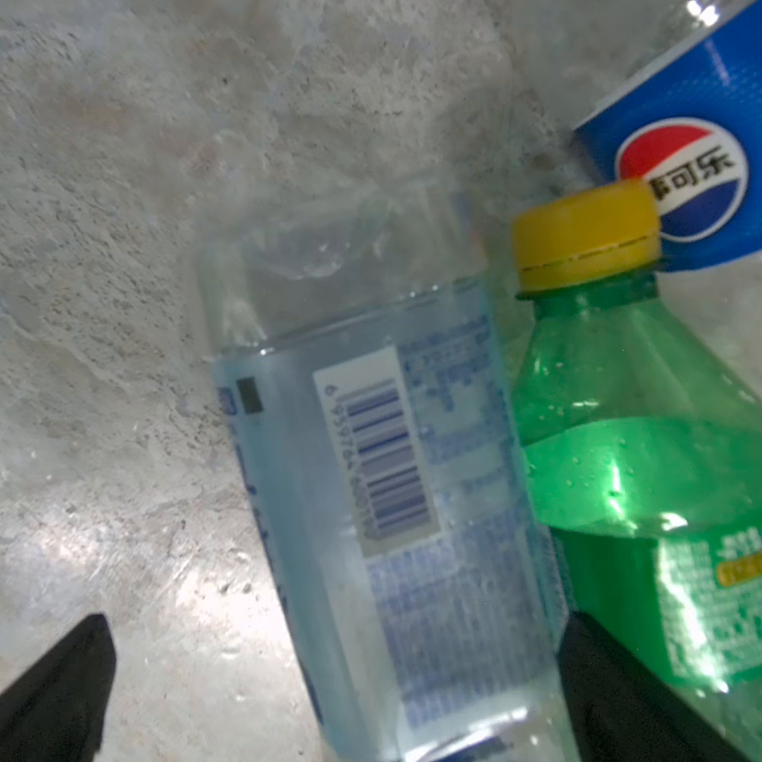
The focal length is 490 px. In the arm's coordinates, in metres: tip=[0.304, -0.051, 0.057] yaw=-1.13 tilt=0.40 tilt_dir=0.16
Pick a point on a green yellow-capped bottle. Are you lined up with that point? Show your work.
Green yellow-capped bottle: at (654, 474)
Where the gripper would land: (325, 640)
Offset right in the picture ≈ 0.064 m
Offset up in the picture ≈ 0.030 m
Picture right, in the arm's axes = (cos(yaw), sin(yaw)) = (cos(-1.13), sin(-1.13)) = (0.427, -0.904)
Picture up, in the arm's axes = (-sin(yaw), cos(yaw)) = (0.904, 0.427)
Move = offset right × picture right + offset up × picture up = 0.064 × (0.427, -0.904) + 0.030 × (0.904, 0.427) = (0.054, -0.045) m
Goal = tip + move = (0.304, -0.051) + (0.054, -0.045) = (0.358, -0.096) m
Length of the move = √(0.054² + (-0.045)²) = 0.070 m
Lined up (within 0.02 m)? 0.070 ≥ 0.02, so no
